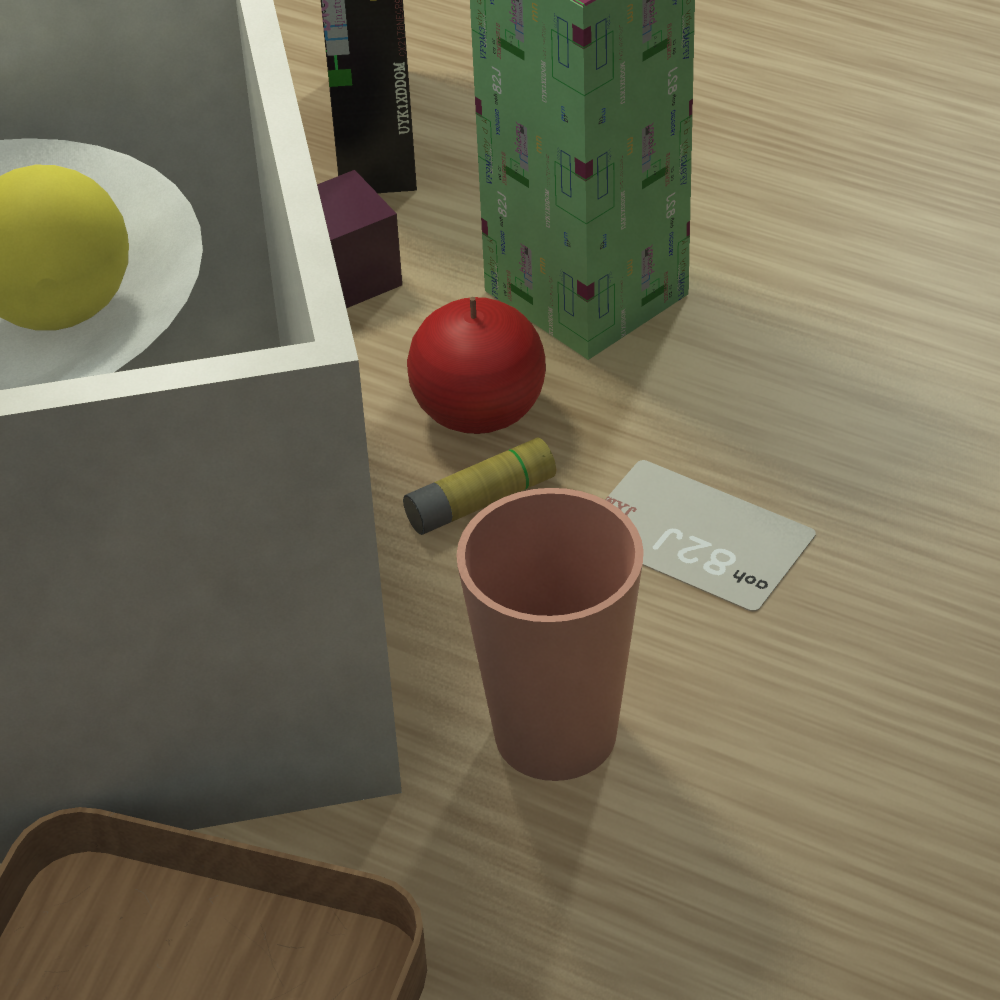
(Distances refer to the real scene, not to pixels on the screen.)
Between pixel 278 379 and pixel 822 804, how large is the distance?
0.935ft

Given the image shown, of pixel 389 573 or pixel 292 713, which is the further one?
pixel 389 573

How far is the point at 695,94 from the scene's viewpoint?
4.190 feet

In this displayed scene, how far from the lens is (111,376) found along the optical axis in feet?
2.648

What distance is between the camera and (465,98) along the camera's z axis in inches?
50.47

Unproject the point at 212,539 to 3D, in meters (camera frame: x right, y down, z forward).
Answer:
(-0.097, 0.013, 0.851)

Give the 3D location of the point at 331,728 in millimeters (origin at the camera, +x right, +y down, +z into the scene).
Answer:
(-62, 84, 929)

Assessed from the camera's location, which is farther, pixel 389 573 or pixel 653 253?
pixel 653 253

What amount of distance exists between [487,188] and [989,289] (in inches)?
9.34

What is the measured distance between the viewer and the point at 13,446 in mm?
805

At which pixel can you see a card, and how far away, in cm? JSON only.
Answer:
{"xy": [709, 535], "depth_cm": 105.4}

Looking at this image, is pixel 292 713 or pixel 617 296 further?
pixel 617 296

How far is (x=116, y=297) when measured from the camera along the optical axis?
0.937 metres

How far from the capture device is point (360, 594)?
88.3 cm

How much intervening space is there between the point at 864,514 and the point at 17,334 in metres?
0.362

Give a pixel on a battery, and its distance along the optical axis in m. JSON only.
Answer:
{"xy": [479, 486], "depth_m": 1.058}

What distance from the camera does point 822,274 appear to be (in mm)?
1173

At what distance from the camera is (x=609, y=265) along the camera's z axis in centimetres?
110.8

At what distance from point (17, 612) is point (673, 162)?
15.35 inches
